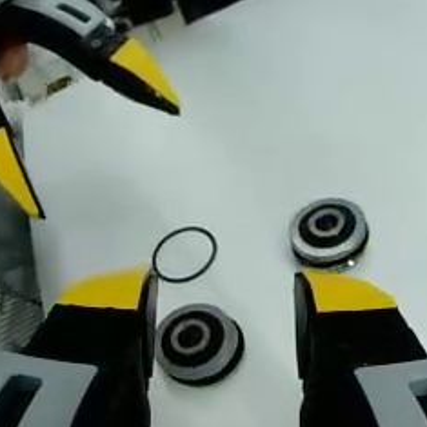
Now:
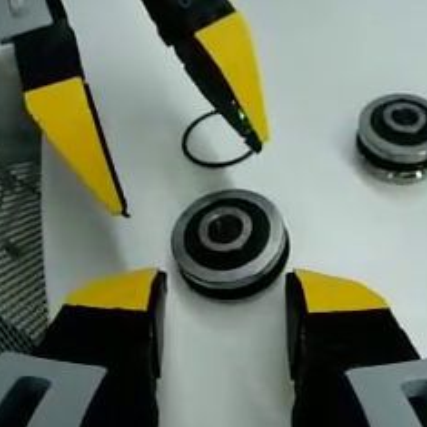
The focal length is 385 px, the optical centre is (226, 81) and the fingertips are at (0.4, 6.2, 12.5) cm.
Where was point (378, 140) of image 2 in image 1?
[308, 247]
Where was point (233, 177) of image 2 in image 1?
[192, 290]
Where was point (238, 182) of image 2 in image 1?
[197, 296]
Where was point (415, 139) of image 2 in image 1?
[338, 239]
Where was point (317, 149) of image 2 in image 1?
[259, 255]
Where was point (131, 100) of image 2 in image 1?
[100, 226]
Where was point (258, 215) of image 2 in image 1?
[214, 322]
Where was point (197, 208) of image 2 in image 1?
[167, 323]
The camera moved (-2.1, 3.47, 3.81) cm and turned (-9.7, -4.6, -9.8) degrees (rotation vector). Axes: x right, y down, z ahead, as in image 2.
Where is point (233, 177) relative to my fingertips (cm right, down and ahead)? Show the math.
Match in image 1: (192, 290)
Lens distortion: too large to triangulate
Depth by eye ≈ 17.4 cm
Right of the camera = (x - centre x) · depth / focal length = (233 - 226) · 17.4 / 385 = 0.3 cm
Down from the camera = (y - centre y) · depth / focal length = (177 - 81) · 17.4 / 385 = 4.3 cm
From the fingertips = (right, down, depth) - fingertips = (0.3, 4.3, 17.4) - (0.4, 6.2, 12.5) = (-0.1, -1.9, 4.9) cm
Is that point where the fingertips would close? no
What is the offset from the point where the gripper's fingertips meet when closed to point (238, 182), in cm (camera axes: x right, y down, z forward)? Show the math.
Match in image 1: (197, 296)
Lens distortion: too large to triangulate
Depth by eye ≈ 17.0 cm
Right of the camera ≈ 0.6 cm
Down from the camera ≈ 4.6 cm
From the fingertips = (right, down, depth) - fingertips = (0.6, 4.6, 17.0) - (0.4, 6.2, 12.5) = (0.2, -1.6, 4.5) cm
Is that point where the fingertips would close? no
